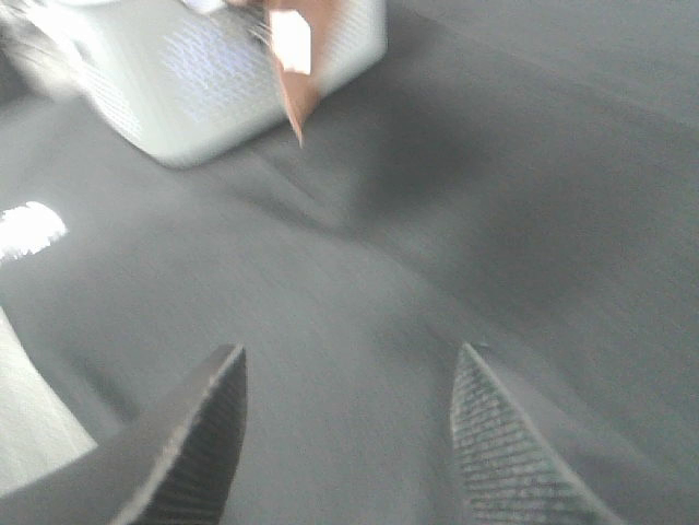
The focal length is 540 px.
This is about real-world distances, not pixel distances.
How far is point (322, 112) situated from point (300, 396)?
0.299 meters

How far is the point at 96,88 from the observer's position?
1.681ft

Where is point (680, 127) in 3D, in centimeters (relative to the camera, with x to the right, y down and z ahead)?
(29.3, -10.3, 48.9)

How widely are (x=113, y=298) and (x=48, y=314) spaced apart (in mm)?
51

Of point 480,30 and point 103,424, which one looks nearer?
point 103,424

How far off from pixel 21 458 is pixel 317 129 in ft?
1.181

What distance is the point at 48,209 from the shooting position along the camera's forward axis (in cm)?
51.1

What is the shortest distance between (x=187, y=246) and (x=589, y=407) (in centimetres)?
32.7

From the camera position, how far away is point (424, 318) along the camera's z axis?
1.310ft

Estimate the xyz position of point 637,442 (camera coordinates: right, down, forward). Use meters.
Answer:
(0.174, 0.120, 0.333)

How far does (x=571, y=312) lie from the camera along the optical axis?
1.281ft

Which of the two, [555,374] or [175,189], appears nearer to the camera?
[555,374]

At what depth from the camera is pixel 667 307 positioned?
38.6 cm

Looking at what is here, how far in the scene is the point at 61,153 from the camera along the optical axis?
1.838 ft

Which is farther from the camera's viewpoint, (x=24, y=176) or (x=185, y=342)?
(x=24, y=176)

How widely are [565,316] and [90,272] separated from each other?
0.376m

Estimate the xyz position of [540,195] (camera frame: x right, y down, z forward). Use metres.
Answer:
(0.159, -0.040, 0.459)

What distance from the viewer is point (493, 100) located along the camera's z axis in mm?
535

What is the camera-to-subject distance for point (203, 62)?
48.4 cm

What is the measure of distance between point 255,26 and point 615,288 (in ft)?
1.212

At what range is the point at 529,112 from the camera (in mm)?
520
